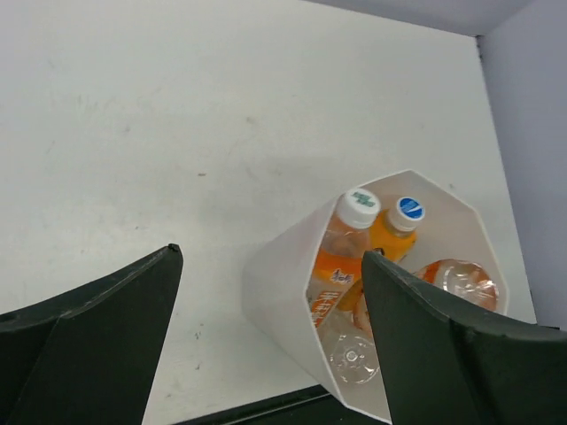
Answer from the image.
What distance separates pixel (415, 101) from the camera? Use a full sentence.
By my estimate, pixel (415, 101) is 74.0 cm from the camera.
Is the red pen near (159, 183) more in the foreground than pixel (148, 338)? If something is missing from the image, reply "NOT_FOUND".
NOT_FOUND
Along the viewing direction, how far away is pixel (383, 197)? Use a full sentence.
Pixel (383, 197) sits 35.0 cm from the camera.
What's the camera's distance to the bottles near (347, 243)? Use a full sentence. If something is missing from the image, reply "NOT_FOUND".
The distance between the lens and the bottles near (347, 243) is 28.7 cm.
